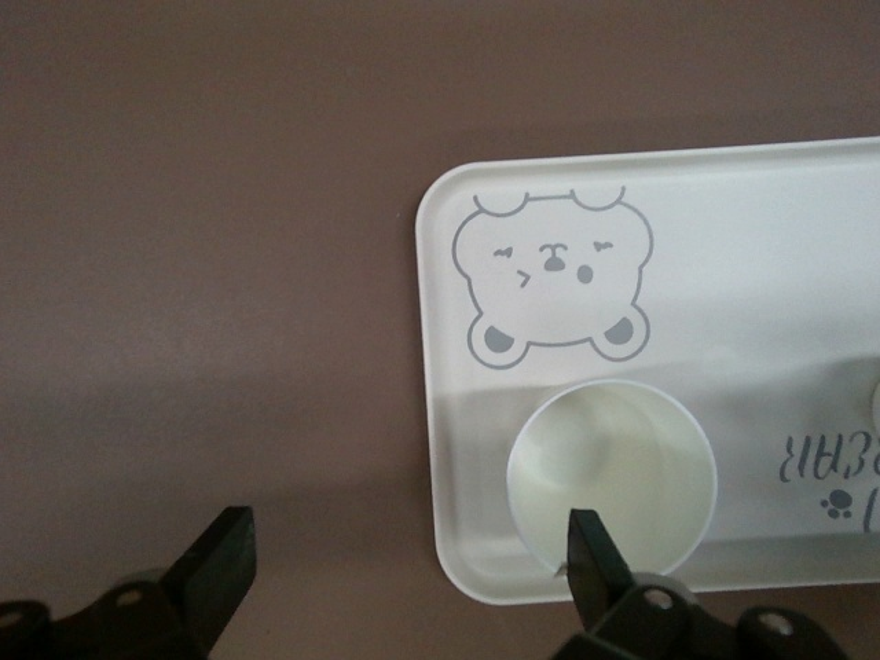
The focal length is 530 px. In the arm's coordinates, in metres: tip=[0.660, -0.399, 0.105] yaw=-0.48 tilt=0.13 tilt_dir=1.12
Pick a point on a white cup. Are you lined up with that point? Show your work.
White cup: at (615, 447)
Where the gripper would land: (426, 465)
Offset right in the picture ≈ 0.097 m
Offset up in the picture ≈ 0.008 m
Picture right, in the arm's axes = (cos(yaw), sin(yaw)) = (cos(-0.48), sin(-0.48)) = (0.887, -0.462)
Picture up, in the arm's axes = (-sin(yaw), cos(yaw)) = (0.462, 0.887)
Move = offset right × picture right + offset up × picture up = 0.097 × (0.887, -0.462) + 0.008 × (0.462, 0.887) = (0.090, -0.038) m
Target = tip + move = (0.660, -0.399) + (0.090, -0.038) = (0.750, -0.437) m
Distance to move = √(0.090² + (-0.038)²) = 0.098 m
Lined up (within 0.02 m)? 0.098 ≥ 0.02, so no
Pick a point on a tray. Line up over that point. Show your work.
Tray: at (710, 275)
Where the gripper would land: (426, 465)
Offset right in the picture ≈ 0.149 m
Offset up in the picture ≈ 0.095 m
Picture right, in the arm's axes = (cos(yaw), sin(yaw)) = (cos(-0.48), sin(-0.48)) = (0.887, -0.462)
Picture up, in the arm's axes = (-sin(yaw), cos(yaw)) = (0.462, 0.887)
Move = offset right × picture right + offset up × picture up = 0.149 × (0.887, -0.462) + 0.095 × (0.462, 0.887) = (0.176, 0.015) m
Target = tip + move = (0.660, -0.399) + (0.176, 0.015) = (0.836, -0.384) m
Distance to move = √(0.176² + 0.015²) = 0.177 m
Lined up before moving (within 0.02 m)? 0.177 ≥ 0.02, so no
